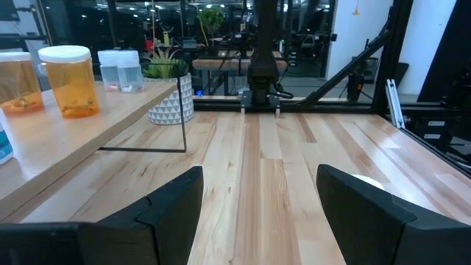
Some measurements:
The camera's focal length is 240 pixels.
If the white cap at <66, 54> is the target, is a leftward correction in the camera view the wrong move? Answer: No
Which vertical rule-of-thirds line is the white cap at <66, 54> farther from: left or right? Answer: Right
